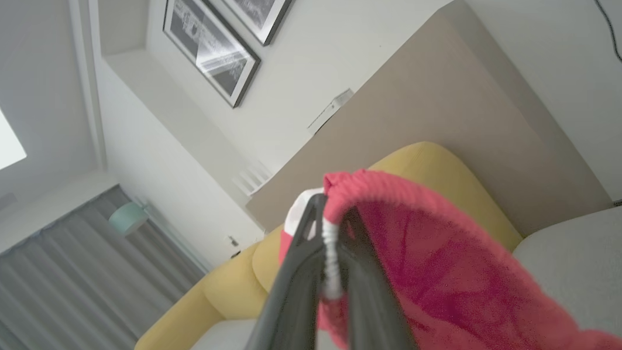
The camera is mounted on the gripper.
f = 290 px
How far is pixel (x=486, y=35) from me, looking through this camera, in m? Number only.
0.794
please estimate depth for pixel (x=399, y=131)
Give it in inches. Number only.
35.4
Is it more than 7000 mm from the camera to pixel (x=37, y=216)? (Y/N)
N.
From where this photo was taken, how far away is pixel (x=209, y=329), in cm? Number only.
220.5
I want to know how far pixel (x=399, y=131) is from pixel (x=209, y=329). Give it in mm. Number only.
2151
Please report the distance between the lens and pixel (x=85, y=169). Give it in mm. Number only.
3141
